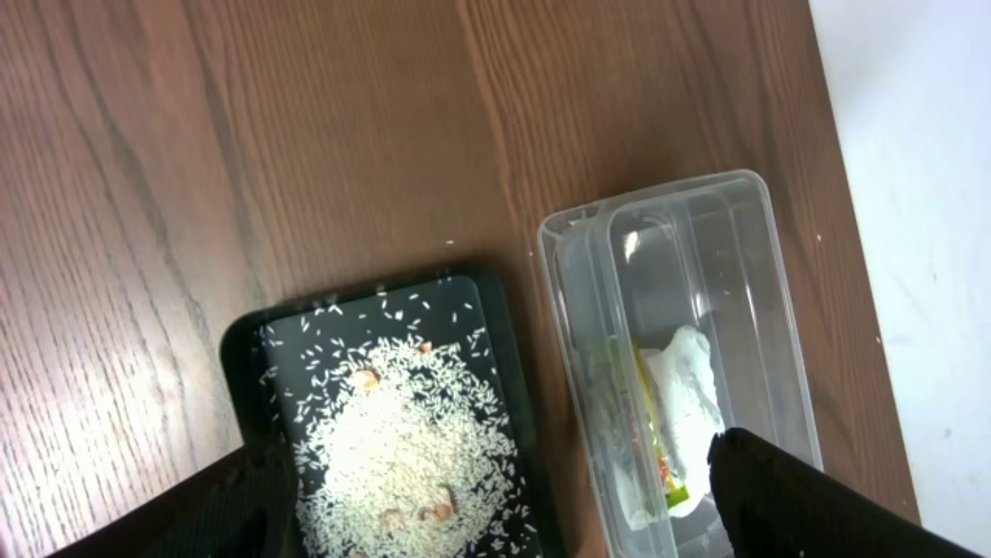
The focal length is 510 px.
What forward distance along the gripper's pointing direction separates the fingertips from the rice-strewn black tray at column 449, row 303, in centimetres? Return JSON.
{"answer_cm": 27.2}
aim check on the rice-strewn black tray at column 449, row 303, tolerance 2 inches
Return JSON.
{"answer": false}
